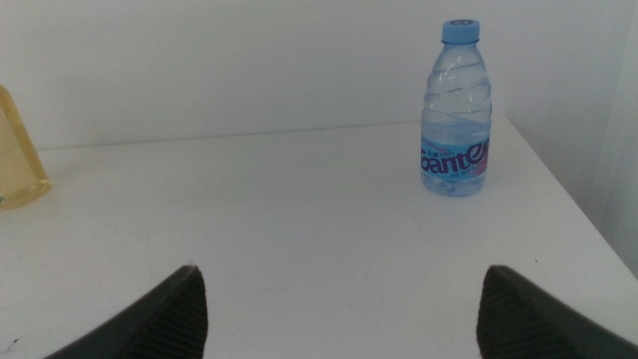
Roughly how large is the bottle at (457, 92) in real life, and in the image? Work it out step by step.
True size ≈ 16.4 cm
Edge pixels: (453, 196), (460, 20)
Apparent size = √((460 - 453)² + (196 - 20)²) = 176 px
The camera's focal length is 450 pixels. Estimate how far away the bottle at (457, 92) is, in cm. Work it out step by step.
Distance from the camera = focal length · true size / apparent size = 450 · 16.4 / 176 = 41.9 cm
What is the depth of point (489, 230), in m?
0.406
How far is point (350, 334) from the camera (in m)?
0.319
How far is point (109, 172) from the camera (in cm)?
57.7
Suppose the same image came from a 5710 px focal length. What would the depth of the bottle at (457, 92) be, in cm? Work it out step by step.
Distance from the camera = focal length · true size / apparent size = 5710 · 16.4 / 176 = 532.1 cm
